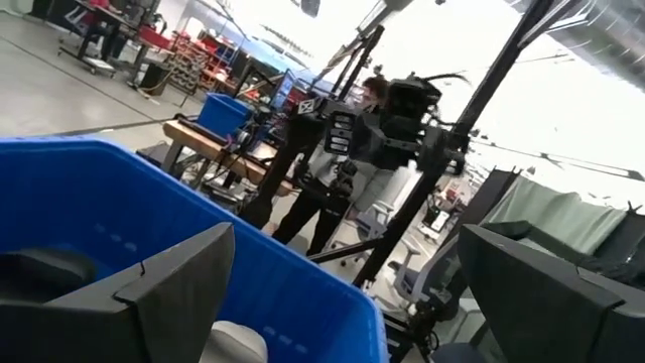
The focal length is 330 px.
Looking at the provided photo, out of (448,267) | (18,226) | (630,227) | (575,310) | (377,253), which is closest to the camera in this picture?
(575,310)

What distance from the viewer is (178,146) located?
1.782 m

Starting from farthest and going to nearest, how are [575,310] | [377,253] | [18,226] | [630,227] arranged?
[630,227] → [377,253] → [18,226] → [575,310]

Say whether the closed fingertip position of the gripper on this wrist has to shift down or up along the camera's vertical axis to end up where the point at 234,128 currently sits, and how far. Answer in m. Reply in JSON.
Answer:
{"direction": "up", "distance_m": 0.370}

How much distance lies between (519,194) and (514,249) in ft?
10.772

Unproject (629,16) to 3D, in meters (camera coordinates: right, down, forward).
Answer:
(1.653, -0.910, 1.759)

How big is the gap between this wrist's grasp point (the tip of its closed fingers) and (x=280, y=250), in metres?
0.494

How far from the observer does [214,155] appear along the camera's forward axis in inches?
70.20

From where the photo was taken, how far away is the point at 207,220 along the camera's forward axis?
594 millimetres

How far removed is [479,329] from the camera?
6.491 feet

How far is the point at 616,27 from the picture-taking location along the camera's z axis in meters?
1.803

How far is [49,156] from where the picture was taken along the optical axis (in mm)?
491

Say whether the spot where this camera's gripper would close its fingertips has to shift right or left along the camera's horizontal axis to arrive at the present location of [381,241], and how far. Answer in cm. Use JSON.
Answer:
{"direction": "right", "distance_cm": 14.1}

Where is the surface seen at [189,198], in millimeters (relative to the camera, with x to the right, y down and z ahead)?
(-243, 24, 589)

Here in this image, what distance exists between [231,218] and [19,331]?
0.562 m

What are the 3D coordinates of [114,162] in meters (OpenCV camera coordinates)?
(-0.378, -0.039, 0.583)

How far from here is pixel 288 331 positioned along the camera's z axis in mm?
599

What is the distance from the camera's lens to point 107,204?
23.38 inches

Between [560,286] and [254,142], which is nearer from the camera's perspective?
[560,286]

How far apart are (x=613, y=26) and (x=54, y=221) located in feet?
8.547

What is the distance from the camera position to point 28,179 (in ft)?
1.569

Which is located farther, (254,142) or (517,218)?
(517,218)

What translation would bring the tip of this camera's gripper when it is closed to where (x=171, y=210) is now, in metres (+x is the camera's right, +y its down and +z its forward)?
(-0.289, 0.028, 0.484)

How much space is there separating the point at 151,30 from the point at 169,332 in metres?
6.003

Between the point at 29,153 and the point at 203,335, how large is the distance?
54.6 cm

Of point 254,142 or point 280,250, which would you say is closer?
point 280,250

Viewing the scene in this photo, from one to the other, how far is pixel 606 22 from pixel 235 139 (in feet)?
7.268
